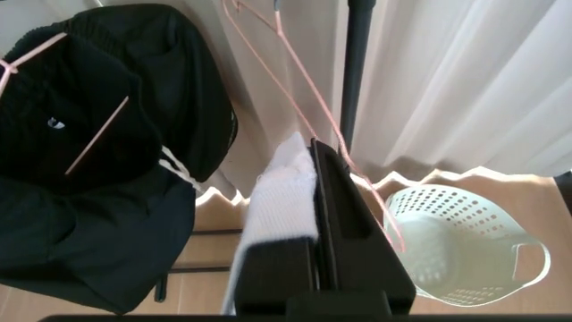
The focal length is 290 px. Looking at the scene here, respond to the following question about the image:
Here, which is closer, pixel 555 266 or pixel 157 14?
pixel 157 14

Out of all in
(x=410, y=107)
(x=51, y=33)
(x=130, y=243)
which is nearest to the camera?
(x=51, y=33)

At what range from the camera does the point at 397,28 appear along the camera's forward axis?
24.63 inches

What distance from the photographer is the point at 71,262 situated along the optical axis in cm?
45.8

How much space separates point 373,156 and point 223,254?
0.782m

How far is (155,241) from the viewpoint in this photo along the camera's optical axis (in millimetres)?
574

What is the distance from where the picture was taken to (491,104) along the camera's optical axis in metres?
0.814

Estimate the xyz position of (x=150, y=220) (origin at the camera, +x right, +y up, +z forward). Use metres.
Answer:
(-0.256, -0.109, 0.550)

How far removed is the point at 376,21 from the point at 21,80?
60.9 centimetres

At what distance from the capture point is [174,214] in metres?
0.599

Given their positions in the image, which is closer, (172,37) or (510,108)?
(172,37)

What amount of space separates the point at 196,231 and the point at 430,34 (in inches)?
47.80

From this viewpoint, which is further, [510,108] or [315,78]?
[510,108]

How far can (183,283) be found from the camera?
128.5 cm

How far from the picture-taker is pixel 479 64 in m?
0.687

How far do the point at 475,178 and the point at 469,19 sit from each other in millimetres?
1009

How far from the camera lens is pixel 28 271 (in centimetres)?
40.5

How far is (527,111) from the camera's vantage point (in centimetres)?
85.8

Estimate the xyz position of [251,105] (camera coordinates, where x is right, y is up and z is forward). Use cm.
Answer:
(-9.0, 15.1, 76.8)

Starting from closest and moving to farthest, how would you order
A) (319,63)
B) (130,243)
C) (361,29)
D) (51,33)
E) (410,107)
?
(361,29) < (51,33) < (130,243) < (319,63) < (410,107)

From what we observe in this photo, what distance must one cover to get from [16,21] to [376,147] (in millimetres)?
1016

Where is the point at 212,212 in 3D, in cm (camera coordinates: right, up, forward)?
(-35.8, -24.2, 142.3)

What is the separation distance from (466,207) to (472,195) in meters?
0.078
